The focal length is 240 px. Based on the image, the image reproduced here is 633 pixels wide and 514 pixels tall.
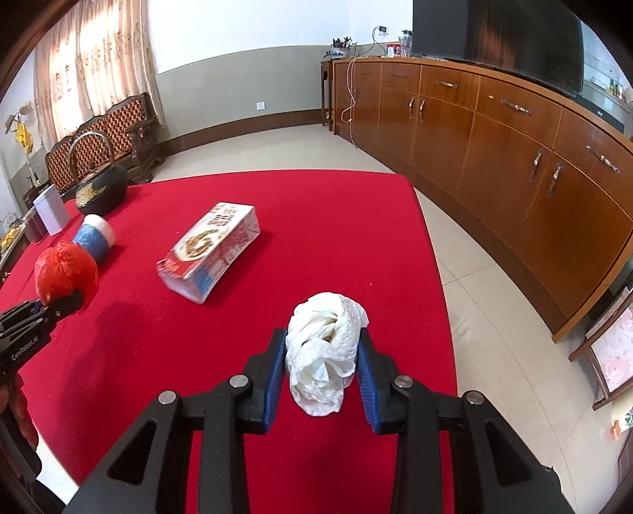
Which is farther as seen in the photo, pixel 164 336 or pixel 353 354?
pixel 164 336

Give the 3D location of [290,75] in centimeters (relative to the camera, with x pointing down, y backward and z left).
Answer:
(-202.2, -185.9, 29.1)

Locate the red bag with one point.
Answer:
(65, 273)

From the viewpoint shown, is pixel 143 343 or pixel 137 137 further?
pixel 137 137

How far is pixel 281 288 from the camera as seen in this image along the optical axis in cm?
21.1

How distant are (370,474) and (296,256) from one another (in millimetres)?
198

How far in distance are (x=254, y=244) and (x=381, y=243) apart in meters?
0.135

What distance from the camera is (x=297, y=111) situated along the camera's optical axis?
7.201ft

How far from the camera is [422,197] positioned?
1184 millimetres

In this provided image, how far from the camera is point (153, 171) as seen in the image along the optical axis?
1793 millimetres

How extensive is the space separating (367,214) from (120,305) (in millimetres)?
311

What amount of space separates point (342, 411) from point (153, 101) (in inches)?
109.15

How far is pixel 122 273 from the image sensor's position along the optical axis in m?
0.233

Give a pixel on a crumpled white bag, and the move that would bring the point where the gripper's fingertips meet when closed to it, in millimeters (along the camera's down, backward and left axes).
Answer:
[322,356], offset (-5, 42, 0)

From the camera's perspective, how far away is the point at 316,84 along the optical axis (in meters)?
2.003

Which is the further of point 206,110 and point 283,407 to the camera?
point 206,110

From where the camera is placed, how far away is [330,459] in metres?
0.115

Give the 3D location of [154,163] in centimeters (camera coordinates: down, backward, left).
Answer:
(-106.2, -177.7, 158.9)

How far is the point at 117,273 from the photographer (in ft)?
0.768
